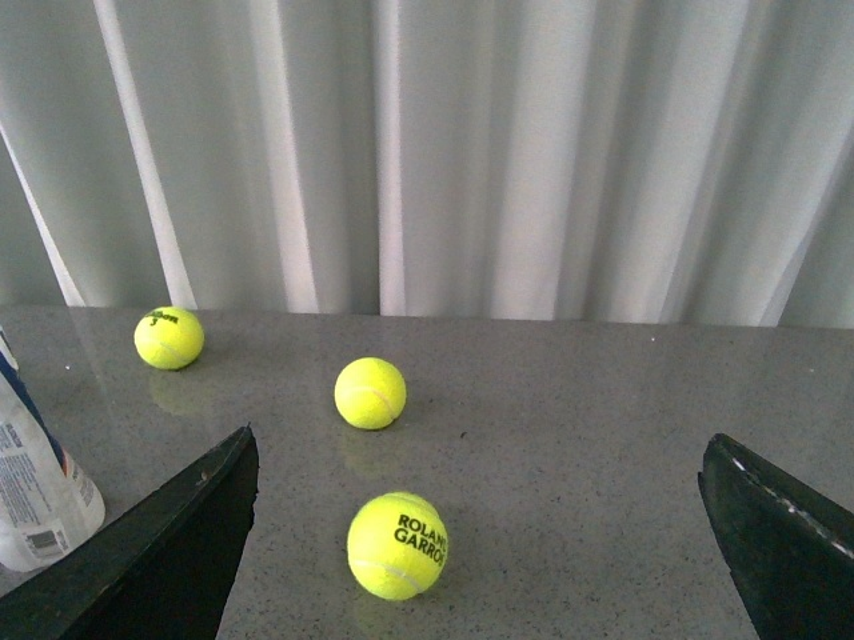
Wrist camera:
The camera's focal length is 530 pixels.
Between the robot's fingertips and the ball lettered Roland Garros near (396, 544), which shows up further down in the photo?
In the photo, the ball lettered Roland Garros near (396, 544) appears further down.
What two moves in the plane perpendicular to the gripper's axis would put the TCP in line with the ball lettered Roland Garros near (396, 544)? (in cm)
It's 2.7 cm left and 21.3 cm down in the gripper's frame.
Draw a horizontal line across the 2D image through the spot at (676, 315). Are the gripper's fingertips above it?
No.
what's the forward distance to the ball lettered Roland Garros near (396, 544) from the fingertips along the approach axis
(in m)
Estimated 0.141 m.
